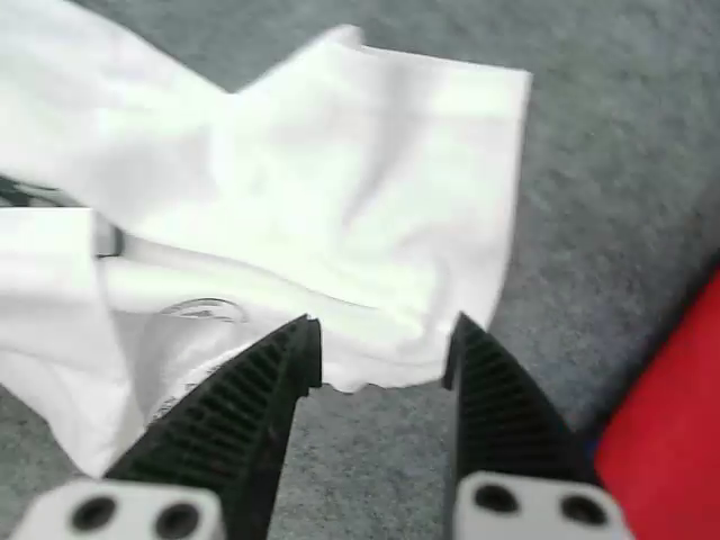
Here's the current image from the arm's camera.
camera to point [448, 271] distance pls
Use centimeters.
21.0 centimeters
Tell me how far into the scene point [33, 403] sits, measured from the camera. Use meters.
0.228 meters
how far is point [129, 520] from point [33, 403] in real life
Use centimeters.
19.5 centimeters
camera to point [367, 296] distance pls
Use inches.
8.4 inches
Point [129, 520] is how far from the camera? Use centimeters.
7.0 centimeters
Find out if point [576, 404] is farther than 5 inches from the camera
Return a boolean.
true
